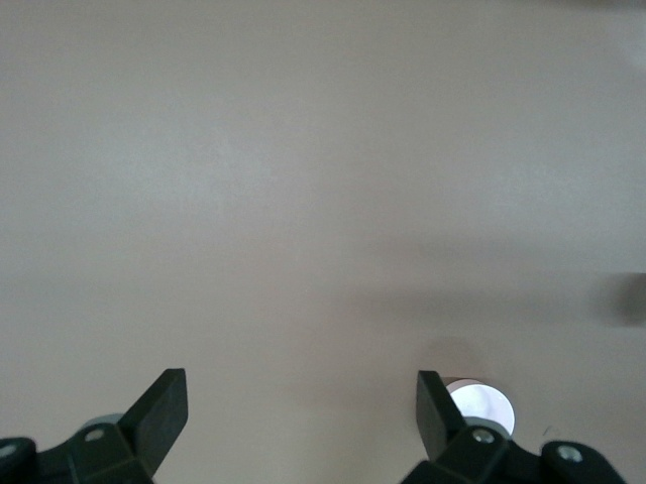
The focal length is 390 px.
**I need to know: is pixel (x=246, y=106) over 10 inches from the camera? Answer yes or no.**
yes

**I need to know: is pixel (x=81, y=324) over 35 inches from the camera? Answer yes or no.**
no

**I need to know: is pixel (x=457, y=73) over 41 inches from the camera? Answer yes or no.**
no

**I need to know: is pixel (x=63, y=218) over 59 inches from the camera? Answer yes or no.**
no

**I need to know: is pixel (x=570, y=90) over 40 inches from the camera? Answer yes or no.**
no

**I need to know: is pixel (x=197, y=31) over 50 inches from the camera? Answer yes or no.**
no

